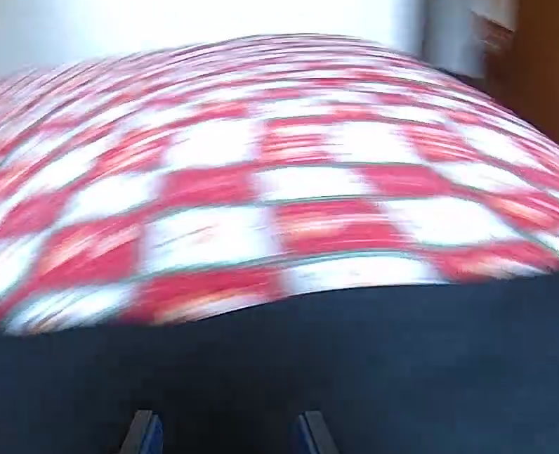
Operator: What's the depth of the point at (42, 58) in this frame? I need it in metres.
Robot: 2.102 metres
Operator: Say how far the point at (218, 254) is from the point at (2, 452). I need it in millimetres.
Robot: 191 millimetres
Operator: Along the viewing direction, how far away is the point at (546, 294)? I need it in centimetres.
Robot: 22.5 centimetres
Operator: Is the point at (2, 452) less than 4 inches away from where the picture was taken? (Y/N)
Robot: N
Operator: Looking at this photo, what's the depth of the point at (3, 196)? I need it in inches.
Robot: 17.5 inches
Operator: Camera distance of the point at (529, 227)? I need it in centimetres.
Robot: 31.0 centimetres
